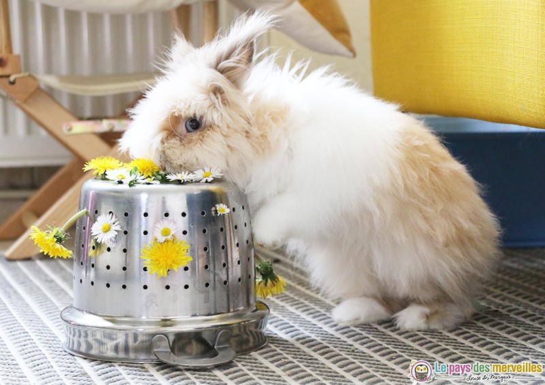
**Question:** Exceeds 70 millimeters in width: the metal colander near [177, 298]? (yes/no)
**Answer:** yes

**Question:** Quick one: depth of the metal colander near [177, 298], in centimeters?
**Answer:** about 95.2 centimeters

